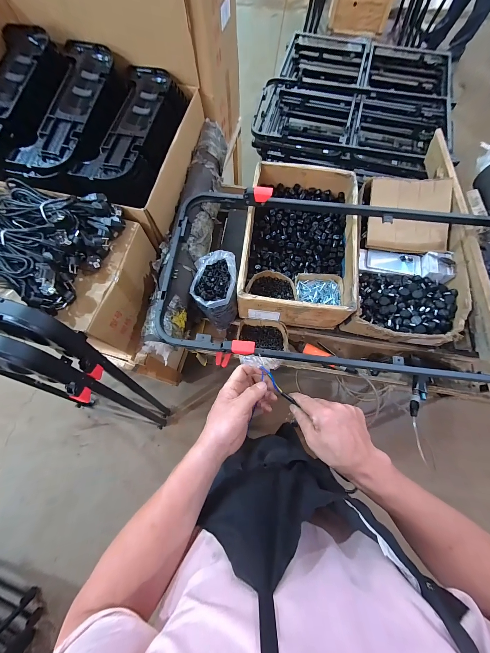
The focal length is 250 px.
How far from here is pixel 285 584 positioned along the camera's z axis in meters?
0.24

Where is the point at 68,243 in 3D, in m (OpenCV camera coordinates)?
(-0.423, -0.200, 0.600)

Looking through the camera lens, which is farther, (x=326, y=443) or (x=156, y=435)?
(x=156, y=435)

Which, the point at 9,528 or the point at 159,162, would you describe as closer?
the point at 159,162

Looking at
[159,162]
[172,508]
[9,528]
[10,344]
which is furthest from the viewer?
[9,528]

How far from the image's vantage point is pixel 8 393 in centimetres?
141.5

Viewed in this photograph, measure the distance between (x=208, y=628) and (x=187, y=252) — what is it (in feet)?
2.42

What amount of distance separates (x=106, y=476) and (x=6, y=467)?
1.684ft

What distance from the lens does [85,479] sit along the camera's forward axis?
4.604 feet

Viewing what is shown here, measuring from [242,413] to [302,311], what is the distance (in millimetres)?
421

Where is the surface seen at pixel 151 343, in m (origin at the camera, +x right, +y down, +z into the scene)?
(-0.255, 0.047, 0.683)

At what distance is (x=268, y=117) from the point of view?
1.47 meters

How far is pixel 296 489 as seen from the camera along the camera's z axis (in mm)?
345

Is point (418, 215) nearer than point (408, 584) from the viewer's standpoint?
No

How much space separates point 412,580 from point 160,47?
1344mm

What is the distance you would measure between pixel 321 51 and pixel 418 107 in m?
0.85

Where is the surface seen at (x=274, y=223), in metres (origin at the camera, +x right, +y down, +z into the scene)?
(0.107, -0.376, 0.910)

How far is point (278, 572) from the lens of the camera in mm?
239

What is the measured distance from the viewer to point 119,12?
75.9 centimetres

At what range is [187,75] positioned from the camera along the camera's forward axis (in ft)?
2.71

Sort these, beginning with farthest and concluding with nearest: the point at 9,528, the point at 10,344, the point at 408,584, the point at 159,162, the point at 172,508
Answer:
the point at 9,528 > the point at 159,162 > the point at 10,344 > the point at 172,508 > the point at 408,584

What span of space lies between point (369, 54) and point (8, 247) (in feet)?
7.56

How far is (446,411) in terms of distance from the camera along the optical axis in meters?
1.33
